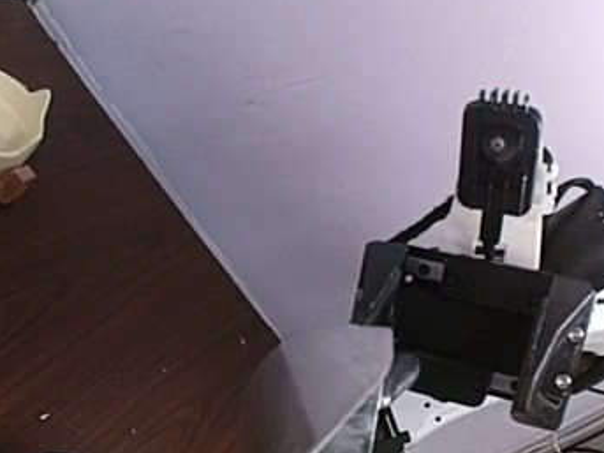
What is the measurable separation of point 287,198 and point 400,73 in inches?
8.86

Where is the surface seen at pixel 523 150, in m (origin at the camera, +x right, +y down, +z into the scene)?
(0.099, -0.033, 0.251)

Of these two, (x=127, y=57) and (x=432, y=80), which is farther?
(x=127, y=57)

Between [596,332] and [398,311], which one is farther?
[596,332]

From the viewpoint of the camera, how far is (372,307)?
235 mm

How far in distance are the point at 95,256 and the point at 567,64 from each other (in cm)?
58.6

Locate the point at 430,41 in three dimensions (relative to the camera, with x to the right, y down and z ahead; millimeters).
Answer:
(159, -222, 686)

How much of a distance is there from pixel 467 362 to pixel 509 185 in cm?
8.3

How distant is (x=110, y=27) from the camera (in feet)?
2.65

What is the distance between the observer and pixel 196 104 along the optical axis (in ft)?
2.63

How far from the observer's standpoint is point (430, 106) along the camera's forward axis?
2.325ft

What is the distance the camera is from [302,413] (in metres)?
0.10

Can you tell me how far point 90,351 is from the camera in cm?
53.4

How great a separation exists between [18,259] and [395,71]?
0.48m

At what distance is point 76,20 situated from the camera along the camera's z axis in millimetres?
823

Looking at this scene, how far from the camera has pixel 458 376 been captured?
0.27m

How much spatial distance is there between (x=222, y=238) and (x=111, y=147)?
209mm

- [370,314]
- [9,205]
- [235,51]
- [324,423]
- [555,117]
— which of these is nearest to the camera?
[324,423]

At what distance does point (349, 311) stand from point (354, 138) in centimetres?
23.8

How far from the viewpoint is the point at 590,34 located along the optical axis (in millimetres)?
625

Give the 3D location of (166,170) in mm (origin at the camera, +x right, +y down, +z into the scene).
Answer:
(-198, -83, 848)

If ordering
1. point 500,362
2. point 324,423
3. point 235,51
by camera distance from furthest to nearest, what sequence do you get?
point 235,51 > point 500,362 > point 324,423

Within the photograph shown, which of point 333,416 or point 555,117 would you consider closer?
point 333,416
